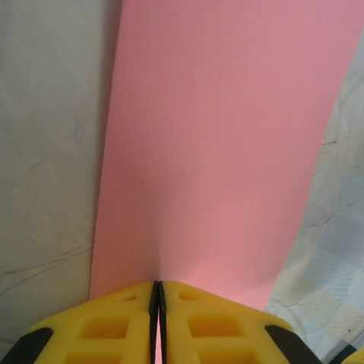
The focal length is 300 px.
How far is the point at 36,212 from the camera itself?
0.190 ft

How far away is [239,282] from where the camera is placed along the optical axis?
132 millimetres

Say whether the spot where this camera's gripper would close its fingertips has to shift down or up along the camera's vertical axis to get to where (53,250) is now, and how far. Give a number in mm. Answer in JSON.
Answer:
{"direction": "up", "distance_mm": 20}

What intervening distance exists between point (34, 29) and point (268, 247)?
0.123 meters

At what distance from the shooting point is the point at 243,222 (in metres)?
0.113

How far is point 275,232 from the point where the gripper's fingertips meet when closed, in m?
0.066

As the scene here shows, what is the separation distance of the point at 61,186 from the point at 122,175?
0.047ft

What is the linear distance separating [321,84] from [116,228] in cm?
8.9

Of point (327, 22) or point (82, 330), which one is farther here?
point (327, 22)

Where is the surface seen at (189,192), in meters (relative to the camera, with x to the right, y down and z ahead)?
(0.002, 0.003, 0.086)

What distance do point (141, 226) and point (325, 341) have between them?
331 mm

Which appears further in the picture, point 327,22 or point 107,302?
point 327,22

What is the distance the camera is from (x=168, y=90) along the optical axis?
6.8 cm

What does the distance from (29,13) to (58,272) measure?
0.053 m

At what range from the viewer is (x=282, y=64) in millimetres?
92

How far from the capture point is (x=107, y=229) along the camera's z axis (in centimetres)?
7.2

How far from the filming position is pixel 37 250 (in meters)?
0.061

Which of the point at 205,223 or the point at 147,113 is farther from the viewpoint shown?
the point at 205,223

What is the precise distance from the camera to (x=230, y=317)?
0.069 meters

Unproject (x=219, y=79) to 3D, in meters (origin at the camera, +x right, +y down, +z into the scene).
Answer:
(0.009, -0.026, 0.077)

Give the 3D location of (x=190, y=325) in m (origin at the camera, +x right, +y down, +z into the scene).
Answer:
(0.002, 0.033, 0.069)

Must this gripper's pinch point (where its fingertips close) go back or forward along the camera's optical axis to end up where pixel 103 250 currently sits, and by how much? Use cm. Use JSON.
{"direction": "back", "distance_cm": 1.9}

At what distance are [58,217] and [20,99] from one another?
26mm

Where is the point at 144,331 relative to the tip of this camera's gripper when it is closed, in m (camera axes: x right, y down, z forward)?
(0.000, -0.004, -0.031)

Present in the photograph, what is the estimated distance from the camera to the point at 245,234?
118 mm
